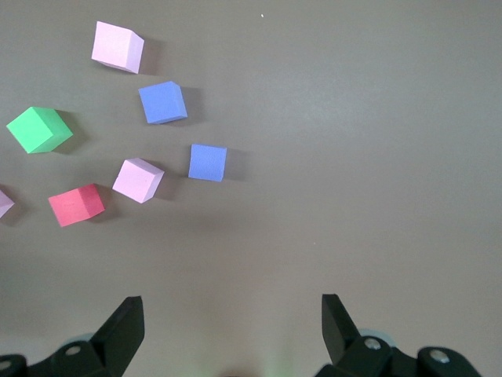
What's the distance to the pink foam cube at pixel <5, 202> from the camera position? (Unit: meters) Roughly is fine.
Answer:
0.61
Is the width of the green block at pixel <39, 129> above 0.1 m?
Answer:
no
Checking: how far is the pink foam cube at pixel <5, 202> from the red block at pixel <79, 204>? (Unit: meters) Roughly is fine.
Answer:
0.18
